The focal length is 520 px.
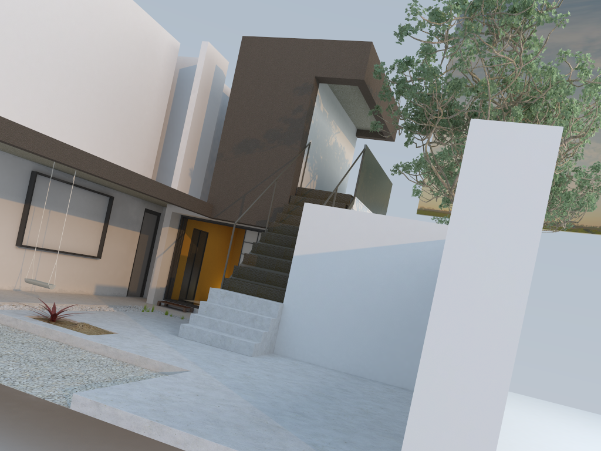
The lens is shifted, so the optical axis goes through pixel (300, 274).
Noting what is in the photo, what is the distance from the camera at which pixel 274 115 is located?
10206mm

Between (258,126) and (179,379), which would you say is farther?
(258,126)

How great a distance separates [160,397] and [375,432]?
1.81 m

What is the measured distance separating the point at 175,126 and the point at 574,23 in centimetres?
1592

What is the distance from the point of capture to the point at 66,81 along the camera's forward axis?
896cm

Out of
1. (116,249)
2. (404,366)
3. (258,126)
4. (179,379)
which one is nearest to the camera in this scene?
(179,379)

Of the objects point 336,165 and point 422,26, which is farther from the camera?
point 336,165

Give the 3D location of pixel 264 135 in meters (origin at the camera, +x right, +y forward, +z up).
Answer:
(-0.71, 10.24, 2.74)

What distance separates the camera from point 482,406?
111 inches

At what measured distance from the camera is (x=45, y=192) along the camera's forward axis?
8981 mm

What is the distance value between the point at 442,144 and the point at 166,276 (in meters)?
6.39

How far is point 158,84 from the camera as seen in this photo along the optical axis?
11192 millimetres

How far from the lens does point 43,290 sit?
30.8 ft

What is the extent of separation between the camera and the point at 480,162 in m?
2.93

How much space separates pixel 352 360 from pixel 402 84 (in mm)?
4468

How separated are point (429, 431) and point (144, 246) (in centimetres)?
1010

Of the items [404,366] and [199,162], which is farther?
[199,162]

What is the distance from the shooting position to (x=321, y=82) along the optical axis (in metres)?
10.2

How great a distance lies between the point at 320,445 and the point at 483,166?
2.20 m

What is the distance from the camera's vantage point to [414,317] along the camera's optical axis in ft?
22.7

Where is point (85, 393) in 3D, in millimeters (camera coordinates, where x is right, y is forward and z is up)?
(-1569, 3780, -869)

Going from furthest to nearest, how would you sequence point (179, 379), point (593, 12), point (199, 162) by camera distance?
point (593, 12) → point (199, 162) → point (179, 379)

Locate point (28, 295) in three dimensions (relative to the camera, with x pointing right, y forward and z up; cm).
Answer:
(-451, 860, -34)
